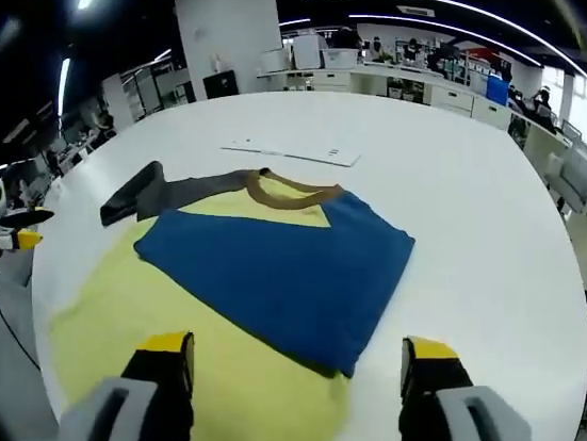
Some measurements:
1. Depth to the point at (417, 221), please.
9.4 in
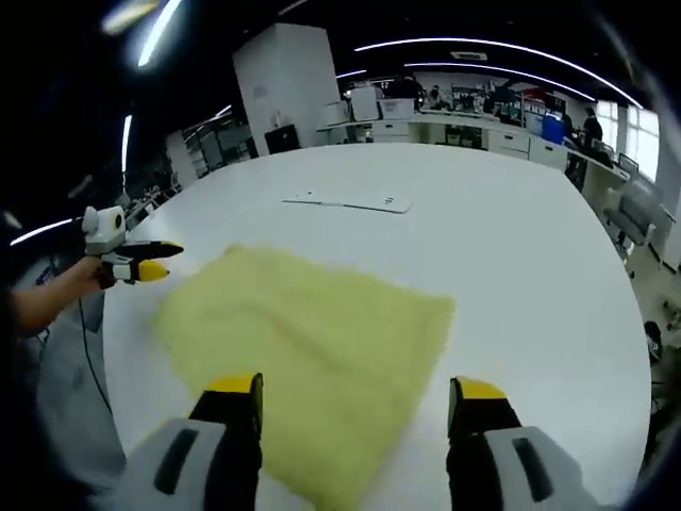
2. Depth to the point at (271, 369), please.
7.2 in
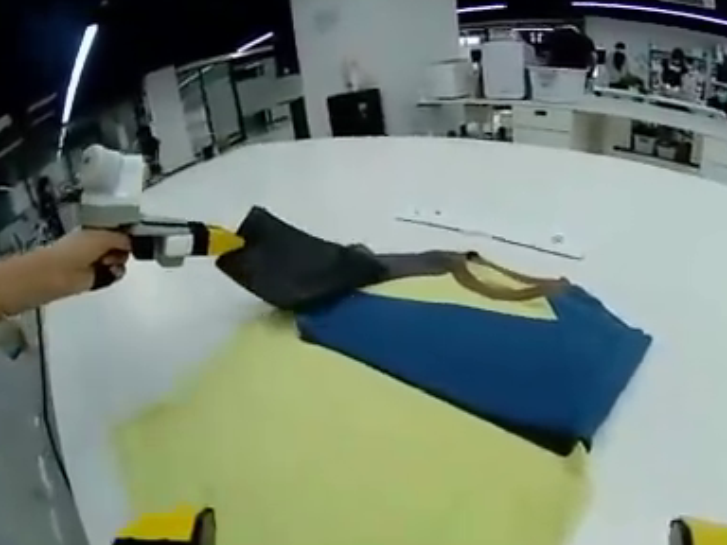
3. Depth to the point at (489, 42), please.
83.8 in
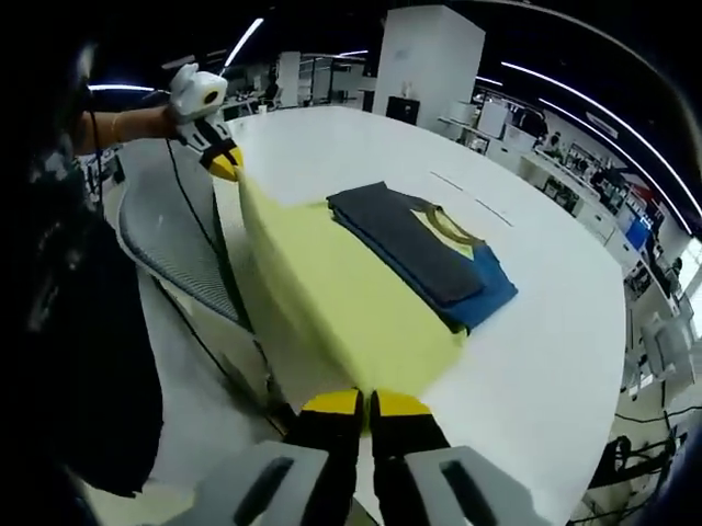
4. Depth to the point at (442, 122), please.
90.4 in
